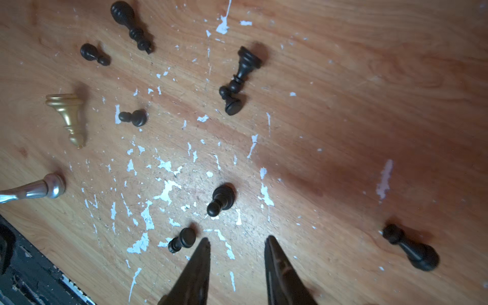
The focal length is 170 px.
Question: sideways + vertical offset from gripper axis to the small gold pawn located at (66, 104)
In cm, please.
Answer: left 18.2, then up 4.6

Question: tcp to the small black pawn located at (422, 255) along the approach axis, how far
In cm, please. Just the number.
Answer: 1.2

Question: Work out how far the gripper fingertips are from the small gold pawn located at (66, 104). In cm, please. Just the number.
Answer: 22.1

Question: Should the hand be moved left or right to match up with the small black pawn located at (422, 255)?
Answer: right

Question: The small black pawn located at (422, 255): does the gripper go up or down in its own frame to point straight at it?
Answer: down

